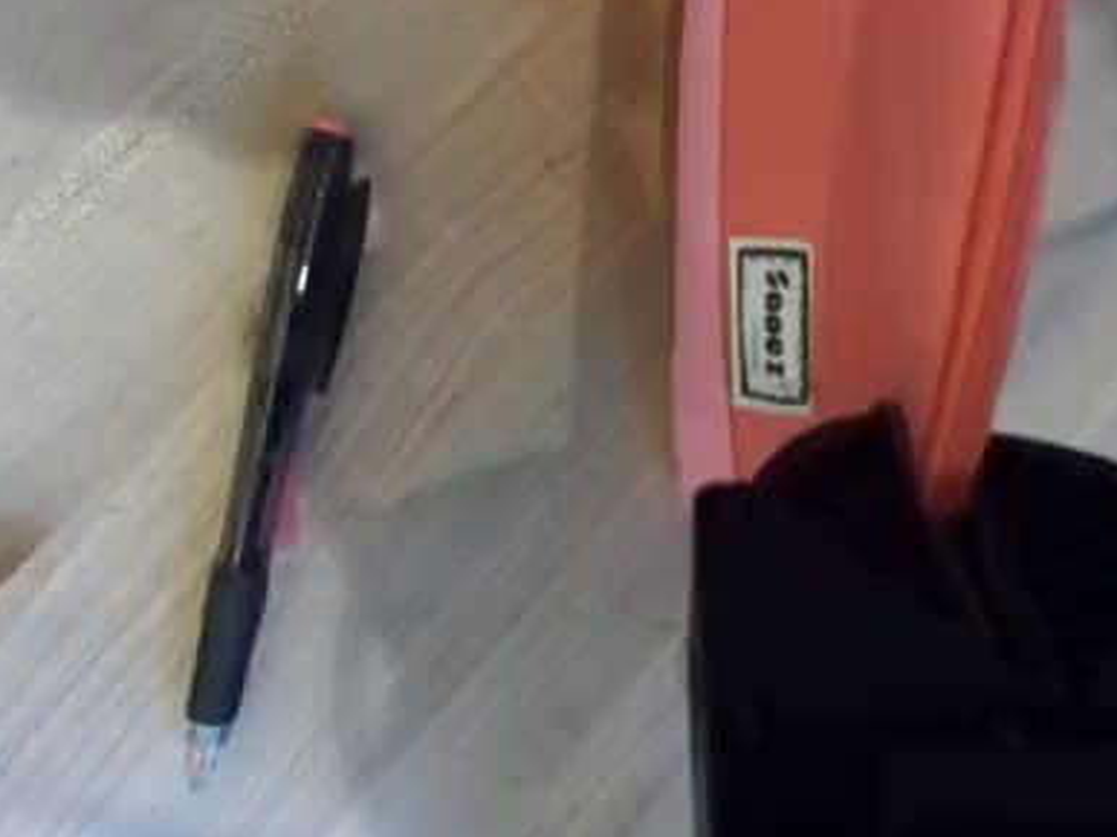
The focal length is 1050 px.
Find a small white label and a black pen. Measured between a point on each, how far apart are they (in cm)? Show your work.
Small white label: at (762, 369), depth ≈ 20.5 cm
Black pen: at (325, 201), depth ≈ 21.7 cm
Difference in the image plane ≈ 9.6 cm
Depth difference = 21.7 - 20.5 = 1.2 cm
Straight-line distance = √(difference in the image plane² + depth difference²) = √(9.6² + 1.2²) = 9.7 cm
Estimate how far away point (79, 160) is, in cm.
20.9
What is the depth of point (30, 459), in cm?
21.3
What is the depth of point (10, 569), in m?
0.21
